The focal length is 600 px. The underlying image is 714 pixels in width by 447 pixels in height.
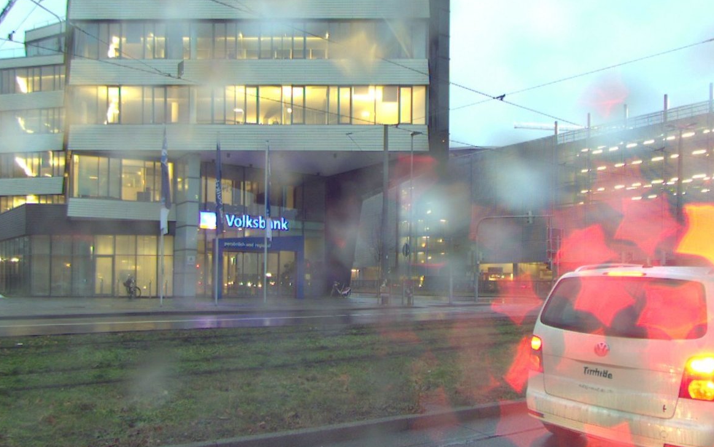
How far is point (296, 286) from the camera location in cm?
3887

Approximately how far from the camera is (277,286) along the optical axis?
1555 inches

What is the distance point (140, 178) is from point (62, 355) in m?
28.2

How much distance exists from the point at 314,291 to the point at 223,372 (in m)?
34.1

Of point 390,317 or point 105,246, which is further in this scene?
point 105,246

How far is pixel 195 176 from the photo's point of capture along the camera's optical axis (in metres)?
35.3

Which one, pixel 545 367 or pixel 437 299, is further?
pixel 437 299

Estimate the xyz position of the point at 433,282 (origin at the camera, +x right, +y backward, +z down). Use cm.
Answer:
(967, -7882, 734)

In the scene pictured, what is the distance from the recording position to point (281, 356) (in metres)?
9.71

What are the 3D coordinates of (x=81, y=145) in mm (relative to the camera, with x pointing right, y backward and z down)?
(-16035, -34065, -4396)

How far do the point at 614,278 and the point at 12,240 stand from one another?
4233 centimetres

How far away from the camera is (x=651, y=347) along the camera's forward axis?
15.6ft

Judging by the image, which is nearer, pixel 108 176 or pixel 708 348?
pixel 708 348

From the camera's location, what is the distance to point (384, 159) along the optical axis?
3181cm

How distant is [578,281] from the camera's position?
5191 millimetres

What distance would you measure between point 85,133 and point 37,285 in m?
9.97

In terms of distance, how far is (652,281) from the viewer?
494 centimetres

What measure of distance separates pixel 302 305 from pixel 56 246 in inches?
811

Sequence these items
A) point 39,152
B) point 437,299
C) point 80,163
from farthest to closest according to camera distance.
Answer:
point 39,152 → point 80,163 → point 437,299

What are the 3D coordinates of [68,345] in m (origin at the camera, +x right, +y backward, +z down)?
(-5.19, -10.27, 2.09)

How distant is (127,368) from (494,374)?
508 cm

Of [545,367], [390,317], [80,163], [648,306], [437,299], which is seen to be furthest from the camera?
[80,163]

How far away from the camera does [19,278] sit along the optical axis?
120 ft
